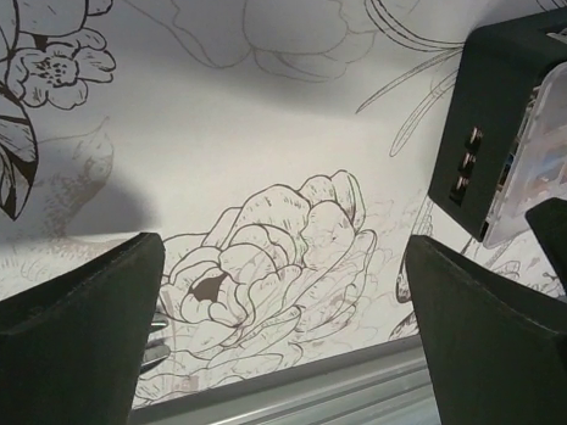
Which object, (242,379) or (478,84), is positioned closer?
(478,84)

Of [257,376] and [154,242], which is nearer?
[154,242]

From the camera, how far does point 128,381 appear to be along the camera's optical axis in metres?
0.12

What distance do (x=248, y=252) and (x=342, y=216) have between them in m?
0.04

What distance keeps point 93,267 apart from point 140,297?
0.068 ft

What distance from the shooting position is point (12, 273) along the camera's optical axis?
0.14m

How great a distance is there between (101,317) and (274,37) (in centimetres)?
8.9

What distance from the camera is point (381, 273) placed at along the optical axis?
0.26 meters

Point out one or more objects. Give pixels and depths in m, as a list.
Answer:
- box (506, 122): 0.173 m

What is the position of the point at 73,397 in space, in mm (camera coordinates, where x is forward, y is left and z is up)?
(92, 40, -35)

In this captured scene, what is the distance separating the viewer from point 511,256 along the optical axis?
0.33 m

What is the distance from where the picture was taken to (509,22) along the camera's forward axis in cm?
17.9

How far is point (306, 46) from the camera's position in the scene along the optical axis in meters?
0.14

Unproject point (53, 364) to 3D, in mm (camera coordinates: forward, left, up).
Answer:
(84, 40, -26)

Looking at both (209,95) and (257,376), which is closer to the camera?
(209,95)

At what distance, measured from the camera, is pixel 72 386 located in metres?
0.09

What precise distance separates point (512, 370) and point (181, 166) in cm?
10.8

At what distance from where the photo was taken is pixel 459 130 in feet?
0.64
